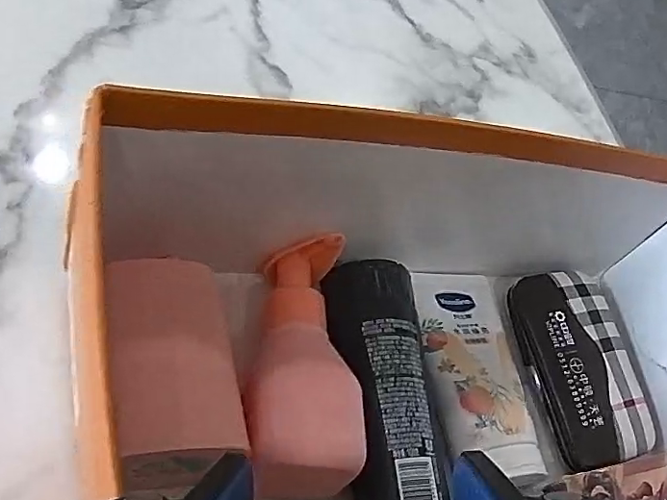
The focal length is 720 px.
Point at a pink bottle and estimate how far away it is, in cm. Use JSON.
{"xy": [305, 396], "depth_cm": 26.1}
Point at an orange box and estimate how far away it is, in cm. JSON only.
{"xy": [209, 179], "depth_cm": 24.8}
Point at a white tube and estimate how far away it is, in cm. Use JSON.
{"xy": [476, 384], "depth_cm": 32.2}
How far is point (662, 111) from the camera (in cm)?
140.3
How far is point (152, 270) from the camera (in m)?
0.249
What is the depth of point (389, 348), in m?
0.300
